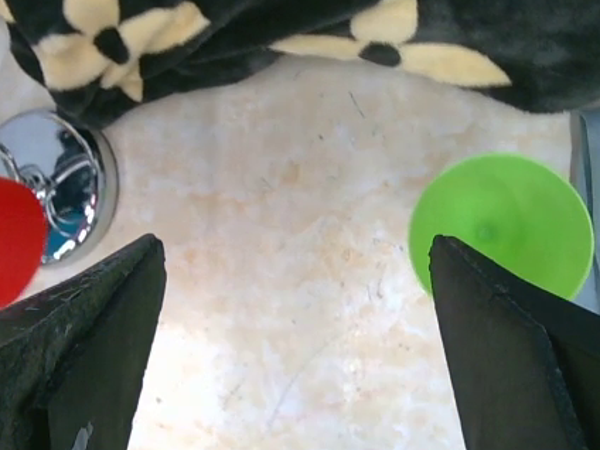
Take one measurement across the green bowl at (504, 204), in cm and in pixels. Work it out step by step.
Physical size ≈ 8.1 cm
Edge pixels: (411, 221), (592, 228)
Size in pixels = sqrt((592 - 411)^2 + (228 - 221)^2) = 181 px
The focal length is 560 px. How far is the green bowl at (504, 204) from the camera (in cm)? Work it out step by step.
Depth = focal length * physical size / size in pixels = 560 * 8.1 / 181 = 25.1 cm
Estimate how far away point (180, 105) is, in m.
0.487
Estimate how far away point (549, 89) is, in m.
0.359
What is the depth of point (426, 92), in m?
0.437
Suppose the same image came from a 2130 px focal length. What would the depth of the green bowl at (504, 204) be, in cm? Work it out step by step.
Depth = focal length * physical size / size in pixels = 2130 * 8.1 / 181 = 95.3 cm
